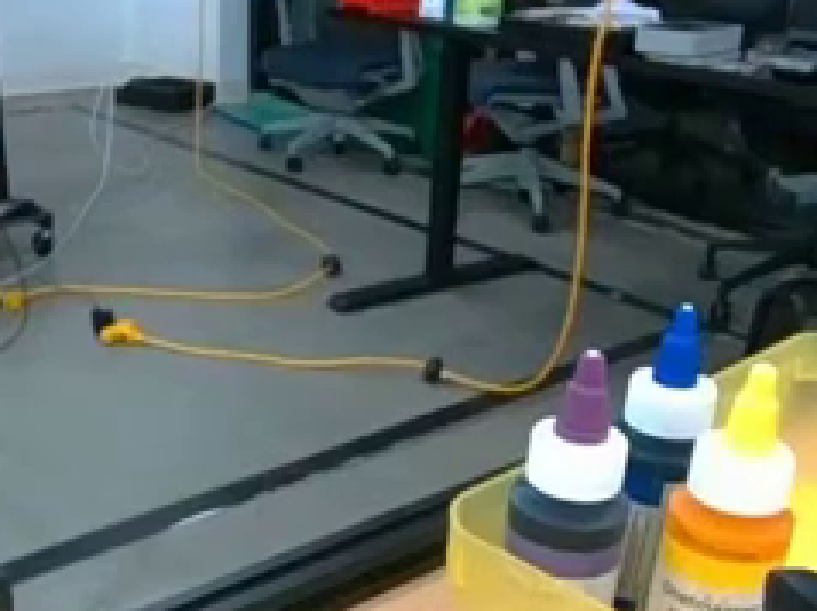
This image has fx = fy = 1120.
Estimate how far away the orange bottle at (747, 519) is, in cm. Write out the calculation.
True size: about 3.2 cm
Opposite edges: (675, 501), (791, 531)
Size in pixels = sqrt((791 - 675)^2 + (531 - 501)^2) = 120 px
Depth = focal length * true size / size in pixels = 1120 * 3.2 / 120 = 29.9 cm
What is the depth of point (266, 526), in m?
1.902
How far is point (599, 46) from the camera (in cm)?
207.8
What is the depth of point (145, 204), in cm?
365.1
